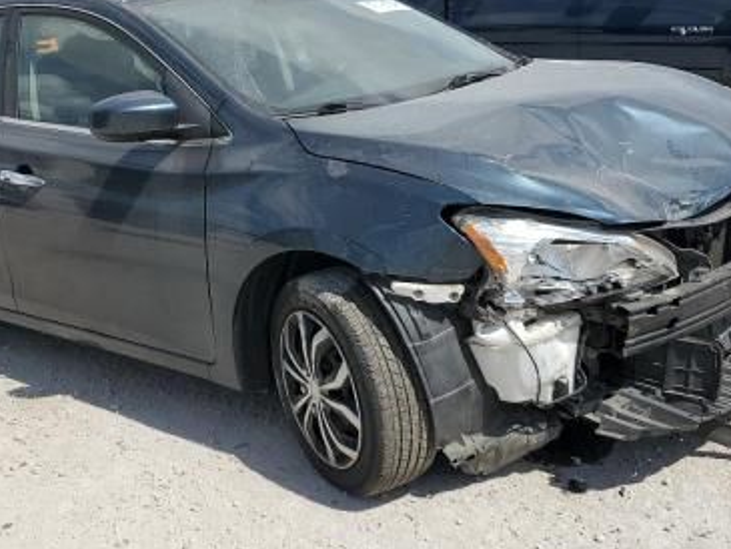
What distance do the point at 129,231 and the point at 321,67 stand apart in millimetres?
934

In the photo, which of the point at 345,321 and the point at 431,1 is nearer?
the point at 345,321

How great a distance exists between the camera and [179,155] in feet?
12.3

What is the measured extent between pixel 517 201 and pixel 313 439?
1.10 meters

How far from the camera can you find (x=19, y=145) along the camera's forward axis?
14.2 feet

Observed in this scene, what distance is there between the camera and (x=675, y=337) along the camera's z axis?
3195mm

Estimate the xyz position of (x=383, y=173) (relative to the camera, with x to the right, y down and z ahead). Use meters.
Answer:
(0.05, -0.30, 3.24)

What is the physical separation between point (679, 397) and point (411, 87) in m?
1.51

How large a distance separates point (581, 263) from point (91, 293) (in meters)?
2.01

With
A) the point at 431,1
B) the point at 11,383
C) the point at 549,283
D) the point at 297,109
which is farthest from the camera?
the point at 431,1

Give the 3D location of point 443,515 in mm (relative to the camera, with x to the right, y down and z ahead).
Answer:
(242, 753, 3420)

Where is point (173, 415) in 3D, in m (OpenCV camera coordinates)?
(-0.77, 0.57, 4.33)

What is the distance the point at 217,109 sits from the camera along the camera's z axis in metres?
3.68

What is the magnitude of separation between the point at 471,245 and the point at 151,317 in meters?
1.45

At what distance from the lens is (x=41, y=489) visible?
3.85 meters

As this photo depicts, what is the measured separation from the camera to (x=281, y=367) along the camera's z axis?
365cm

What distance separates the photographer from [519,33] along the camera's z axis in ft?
28.7

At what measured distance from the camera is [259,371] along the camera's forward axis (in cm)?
379

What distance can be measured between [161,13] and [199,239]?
0.97 meters

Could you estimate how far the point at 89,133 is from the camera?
4.08m

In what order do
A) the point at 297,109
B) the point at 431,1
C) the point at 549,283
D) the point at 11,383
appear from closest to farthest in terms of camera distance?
the point at 549,283, the point at 297,109, the point at 11,383, the point at 431,1

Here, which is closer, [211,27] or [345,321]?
[345,321]

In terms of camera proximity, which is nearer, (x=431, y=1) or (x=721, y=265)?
(x=721, y=265)
